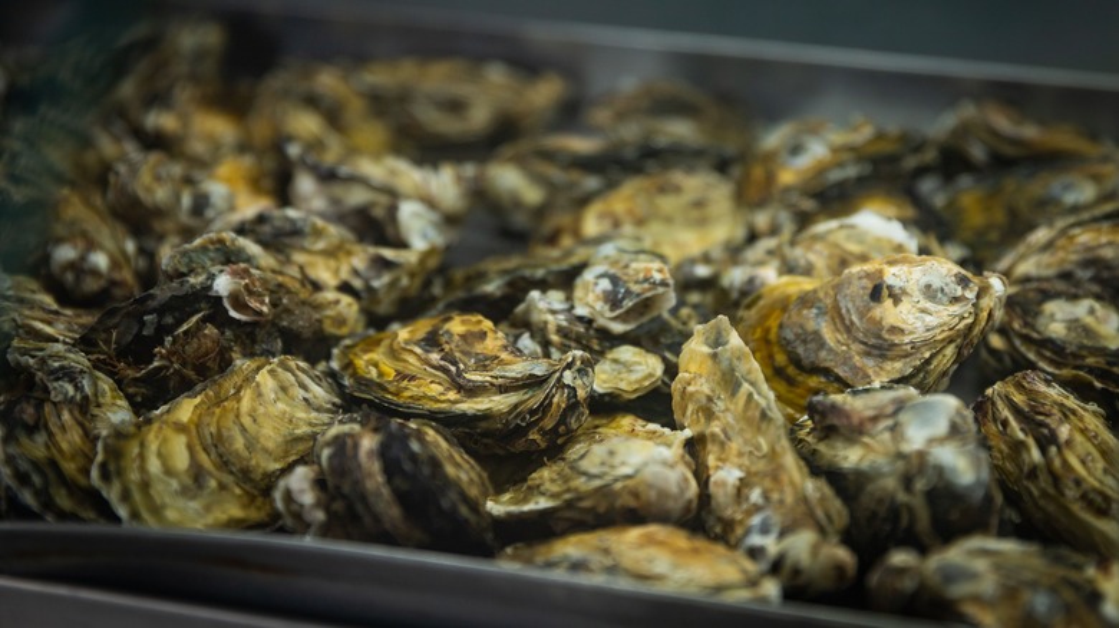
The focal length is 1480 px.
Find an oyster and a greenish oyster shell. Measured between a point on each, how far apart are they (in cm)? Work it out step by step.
Oyster: at (756, 468), depth ≈ 51.1 cm
Greenish oyster shell: at (653, 561), depth ≈ 48.5 cm
Gap across the image ≈ 4.6 cm
Depth gap = 51.1 - 48.5 = 2.6 cm
Straight-line distance = √(gap across the image² + depth gap²) = √(4.6² + 2.6²) = 5.3 cm
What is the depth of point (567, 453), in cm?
53.6
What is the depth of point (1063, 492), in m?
0.514
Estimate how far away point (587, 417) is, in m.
0.550
